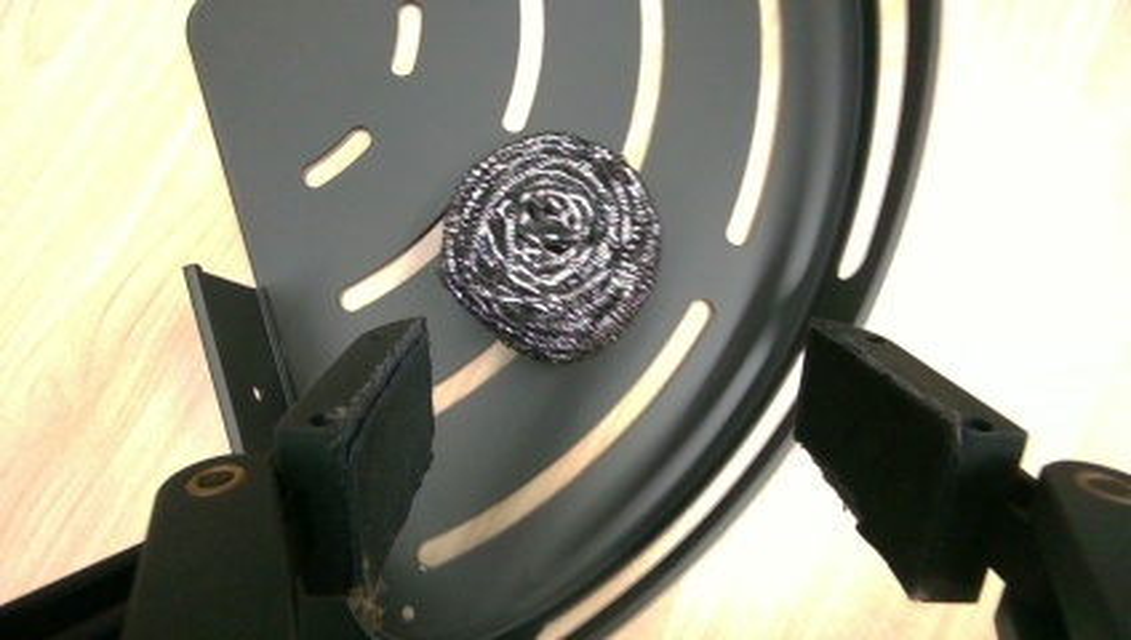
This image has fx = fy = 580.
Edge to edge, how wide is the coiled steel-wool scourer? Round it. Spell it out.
Five centimetres
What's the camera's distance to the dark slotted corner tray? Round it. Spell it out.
Nineteen centimetres
